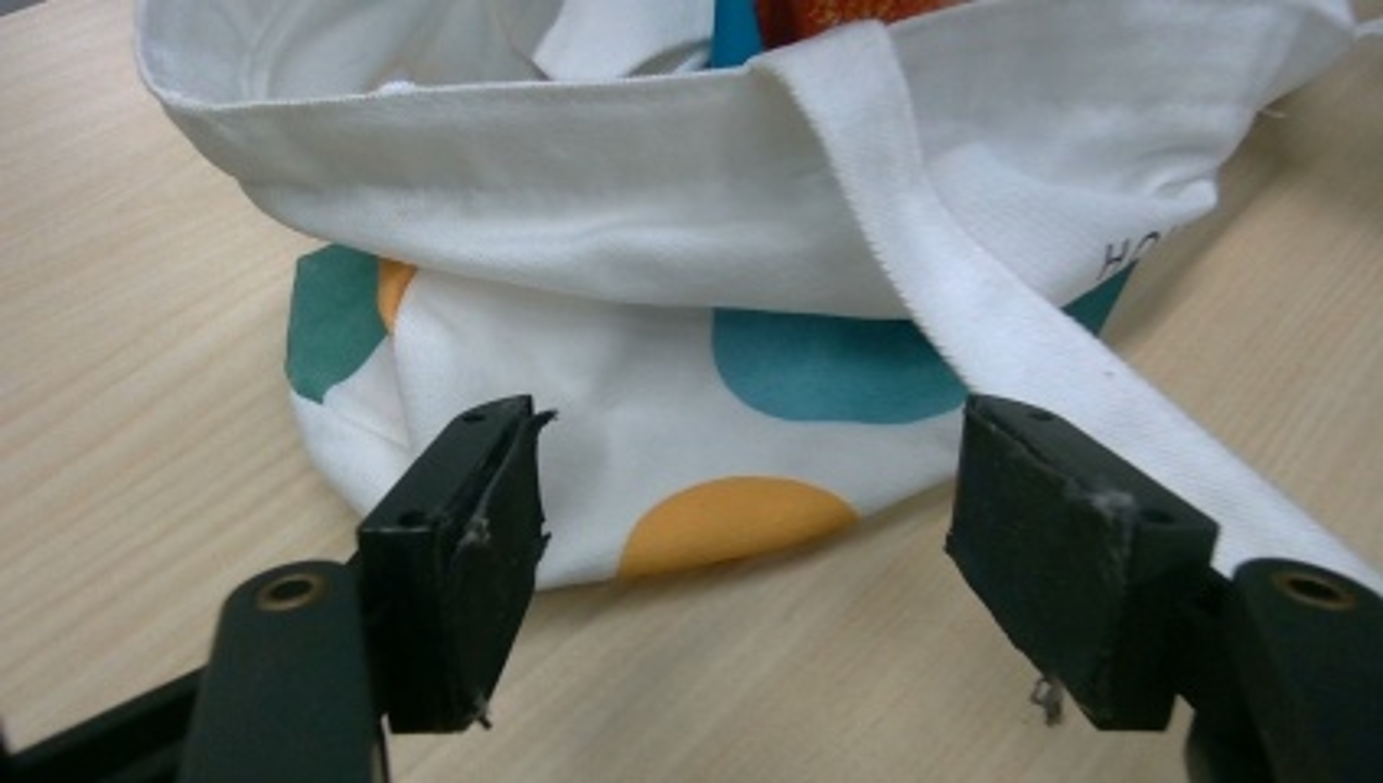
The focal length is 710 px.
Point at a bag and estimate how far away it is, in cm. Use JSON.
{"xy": [660, 243], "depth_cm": 14.4}
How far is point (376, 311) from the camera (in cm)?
18.0
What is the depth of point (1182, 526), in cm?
6.7
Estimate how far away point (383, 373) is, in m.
0.166
